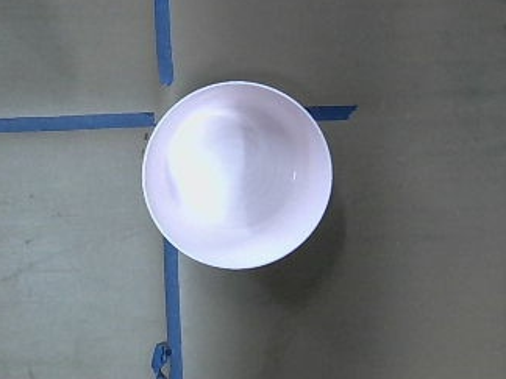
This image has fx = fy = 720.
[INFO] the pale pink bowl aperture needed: 4.7 in.
